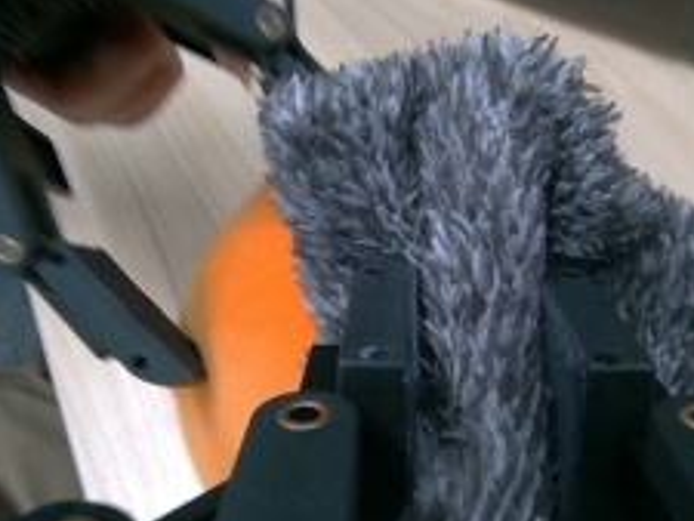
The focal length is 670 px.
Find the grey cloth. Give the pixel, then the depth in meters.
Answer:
(488, 149), 0.093 meters

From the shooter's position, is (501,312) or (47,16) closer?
(501,312)

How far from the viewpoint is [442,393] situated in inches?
3.28

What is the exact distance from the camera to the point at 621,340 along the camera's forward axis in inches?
2.86

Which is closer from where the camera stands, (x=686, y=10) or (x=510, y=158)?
(x=510, y=158)

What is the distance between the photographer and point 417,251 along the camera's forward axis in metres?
0.095

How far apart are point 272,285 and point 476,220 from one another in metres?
0.068

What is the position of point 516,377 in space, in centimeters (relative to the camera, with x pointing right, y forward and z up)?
(2.1, 8.1, -1.4)

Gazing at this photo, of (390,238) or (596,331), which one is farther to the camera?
(390,238)

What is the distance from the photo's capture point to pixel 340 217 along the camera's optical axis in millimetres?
102

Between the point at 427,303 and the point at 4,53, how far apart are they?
0.125 metres

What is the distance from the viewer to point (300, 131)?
0.114 meters

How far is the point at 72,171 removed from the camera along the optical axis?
32.9 centimetres

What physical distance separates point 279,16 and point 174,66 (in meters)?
0.082

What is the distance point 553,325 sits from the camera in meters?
0.080

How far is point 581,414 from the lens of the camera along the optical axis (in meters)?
0.070

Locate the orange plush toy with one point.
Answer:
(248, 306)

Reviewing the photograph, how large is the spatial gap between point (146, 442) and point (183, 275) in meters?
0.070

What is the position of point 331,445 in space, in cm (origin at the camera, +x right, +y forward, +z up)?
(-0.1, 6.3, -1.7)
